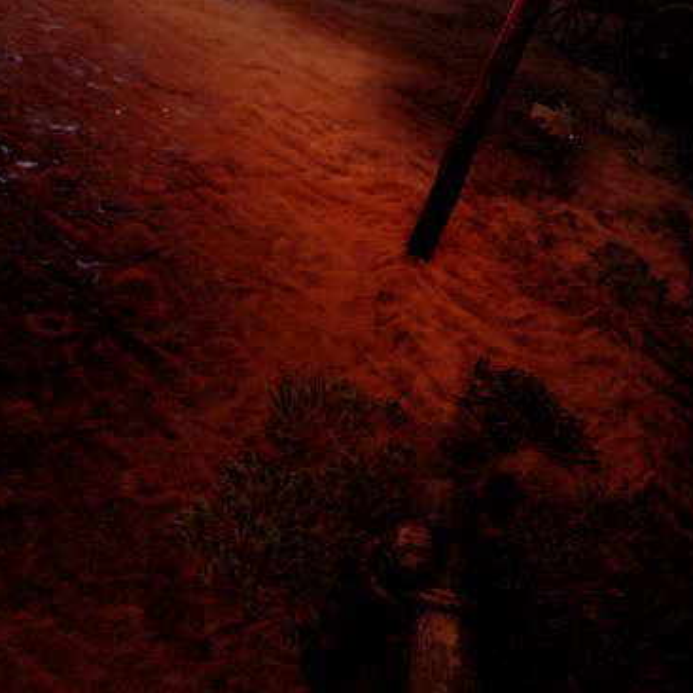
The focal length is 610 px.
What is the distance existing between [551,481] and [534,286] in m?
1.69

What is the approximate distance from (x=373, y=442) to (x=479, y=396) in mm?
665

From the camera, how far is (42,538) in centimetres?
208

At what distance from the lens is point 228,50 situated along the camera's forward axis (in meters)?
5.59

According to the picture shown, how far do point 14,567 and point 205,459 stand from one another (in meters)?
0.79

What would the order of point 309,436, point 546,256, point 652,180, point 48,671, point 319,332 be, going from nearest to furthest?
point 48,671
point 309,436
point 319,332
point 546,256
point 652,180

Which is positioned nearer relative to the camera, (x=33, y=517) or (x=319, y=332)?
(x=33, y=517)

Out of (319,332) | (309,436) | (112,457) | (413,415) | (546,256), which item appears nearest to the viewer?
(112,457)

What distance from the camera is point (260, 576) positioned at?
6.90 ft

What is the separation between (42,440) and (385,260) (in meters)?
2.34

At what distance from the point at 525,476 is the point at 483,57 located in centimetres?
640

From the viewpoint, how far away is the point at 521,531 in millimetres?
2688

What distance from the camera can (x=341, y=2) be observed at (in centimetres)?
766

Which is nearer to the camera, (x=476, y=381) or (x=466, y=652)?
(x=466, y=652)

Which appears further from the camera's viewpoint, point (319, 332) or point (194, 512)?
point (319, 332)

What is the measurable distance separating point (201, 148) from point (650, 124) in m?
5.57

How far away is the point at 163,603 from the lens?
203 cm

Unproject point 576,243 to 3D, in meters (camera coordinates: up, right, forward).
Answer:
(0.80, 1.81, 4.90)

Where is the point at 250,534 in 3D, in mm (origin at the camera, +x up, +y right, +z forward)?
(-705, -357, 2209)

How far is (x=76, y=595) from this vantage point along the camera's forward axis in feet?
6.50

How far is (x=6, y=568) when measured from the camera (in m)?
1.97

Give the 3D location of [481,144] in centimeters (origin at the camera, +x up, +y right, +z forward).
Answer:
(185, 124, 575)

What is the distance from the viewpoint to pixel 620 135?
7074 millimetres
